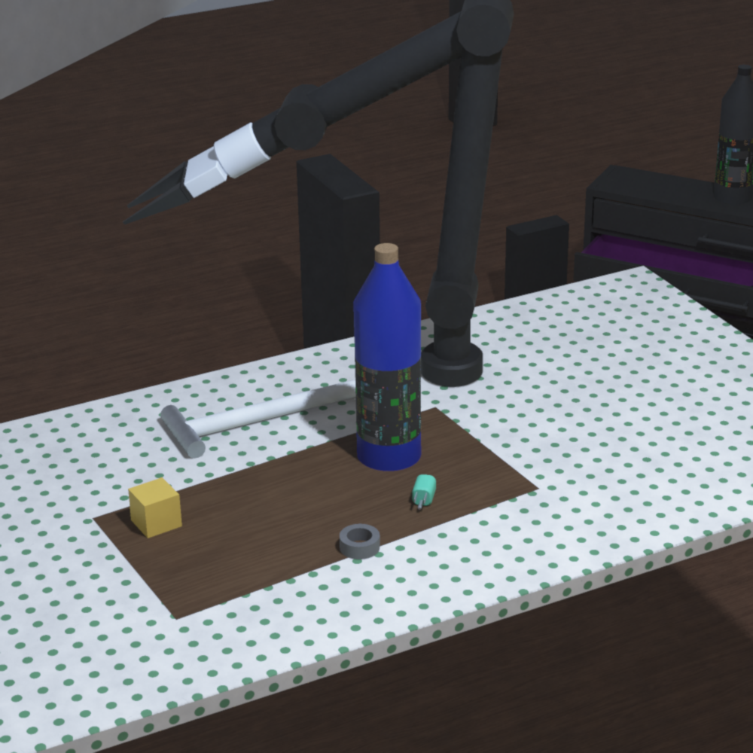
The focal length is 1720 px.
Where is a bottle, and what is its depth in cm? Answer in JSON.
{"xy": [388, 366], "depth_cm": 224.6}
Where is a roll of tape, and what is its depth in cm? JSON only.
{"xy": [361, 547], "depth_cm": 213.9}
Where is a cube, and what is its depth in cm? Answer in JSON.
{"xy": [154, 507], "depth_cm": 218.1}
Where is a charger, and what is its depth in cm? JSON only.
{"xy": [424, 490], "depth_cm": 223.6}
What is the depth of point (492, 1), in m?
2.256
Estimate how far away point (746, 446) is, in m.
2.367
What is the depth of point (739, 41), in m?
6.370
